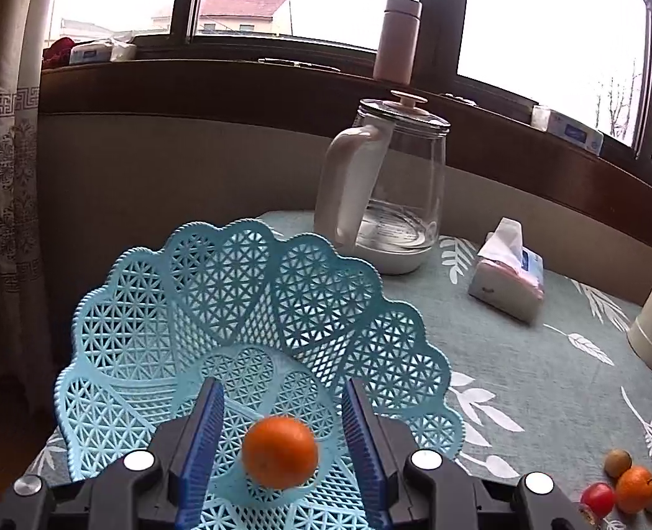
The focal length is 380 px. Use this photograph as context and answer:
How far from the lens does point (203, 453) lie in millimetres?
82

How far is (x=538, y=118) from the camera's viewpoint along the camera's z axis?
0.606 meters

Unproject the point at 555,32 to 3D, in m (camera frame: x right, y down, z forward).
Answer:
(0.526, -0.520, 0.619)

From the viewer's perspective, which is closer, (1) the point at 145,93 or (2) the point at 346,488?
(2) the point at 346,488

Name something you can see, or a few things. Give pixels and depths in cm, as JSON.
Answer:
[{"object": "light blue lattice basket", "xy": [185, 309], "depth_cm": 22.6}]

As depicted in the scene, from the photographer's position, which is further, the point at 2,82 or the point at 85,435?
the point at 2,82

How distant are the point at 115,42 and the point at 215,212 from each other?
1.457 feet

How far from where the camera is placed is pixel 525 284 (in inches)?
16.09

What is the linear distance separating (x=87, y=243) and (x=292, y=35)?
2.175ft

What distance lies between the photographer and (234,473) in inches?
7.03

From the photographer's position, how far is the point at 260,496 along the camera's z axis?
17.0cm

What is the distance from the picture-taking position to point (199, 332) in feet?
0.759

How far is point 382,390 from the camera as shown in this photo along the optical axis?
0.768 ft

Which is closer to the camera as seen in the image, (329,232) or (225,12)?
(329,232)

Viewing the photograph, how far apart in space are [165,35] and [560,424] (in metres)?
0.942

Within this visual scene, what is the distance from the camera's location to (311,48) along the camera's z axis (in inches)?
27.06

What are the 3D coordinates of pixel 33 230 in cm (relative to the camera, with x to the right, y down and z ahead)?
(-65.7, -9.2, 68.1)

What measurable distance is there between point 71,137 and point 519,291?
0.887 m
